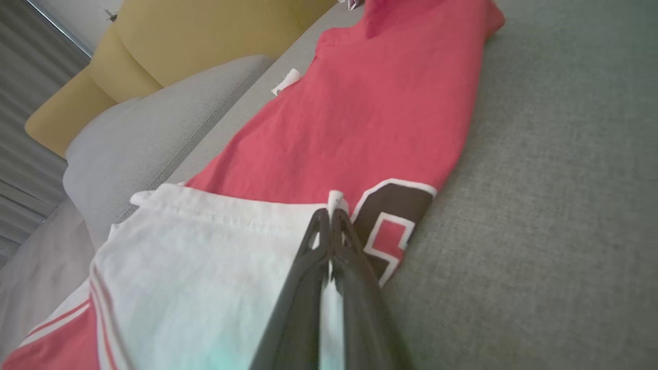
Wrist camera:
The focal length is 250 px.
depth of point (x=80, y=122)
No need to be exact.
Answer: about 197 centimetres
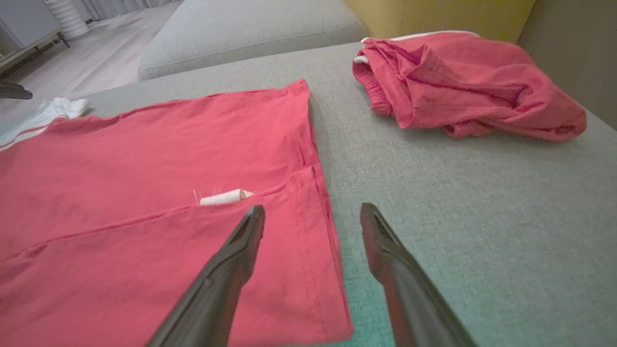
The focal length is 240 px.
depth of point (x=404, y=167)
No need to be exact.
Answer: about 18 centimetres
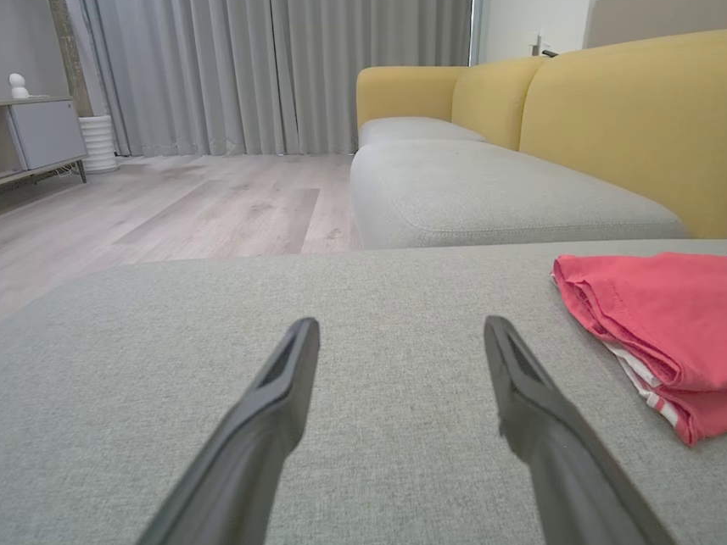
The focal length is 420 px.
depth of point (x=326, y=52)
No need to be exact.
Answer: about 345 centimetres
